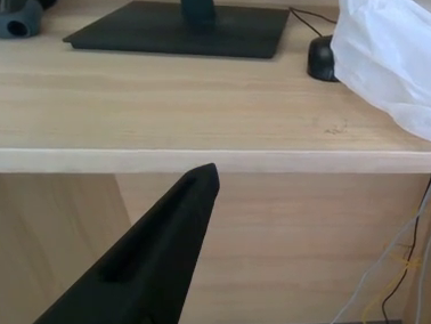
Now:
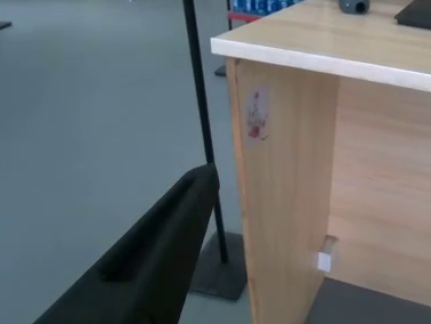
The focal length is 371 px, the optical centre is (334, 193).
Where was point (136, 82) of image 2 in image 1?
out of view
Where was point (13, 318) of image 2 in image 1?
out of view
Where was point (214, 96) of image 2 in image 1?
hidden
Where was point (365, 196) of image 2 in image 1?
hidden
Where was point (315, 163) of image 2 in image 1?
[84, 220]
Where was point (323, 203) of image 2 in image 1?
hidden
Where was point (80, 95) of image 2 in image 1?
out of view
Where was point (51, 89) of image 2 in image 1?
out of view
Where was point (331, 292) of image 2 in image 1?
out of view
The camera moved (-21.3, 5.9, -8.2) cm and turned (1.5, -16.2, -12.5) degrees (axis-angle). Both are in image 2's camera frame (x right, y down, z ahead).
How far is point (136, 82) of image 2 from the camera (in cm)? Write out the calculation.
Same point in image 1: out of view, so can't triangulate
Depth ≈ 227.3 cm
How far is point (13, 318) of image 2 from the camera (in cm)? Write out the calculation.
Same point in image 1: out of view, so can't triangulate
Depth ≈ 117.6 cm
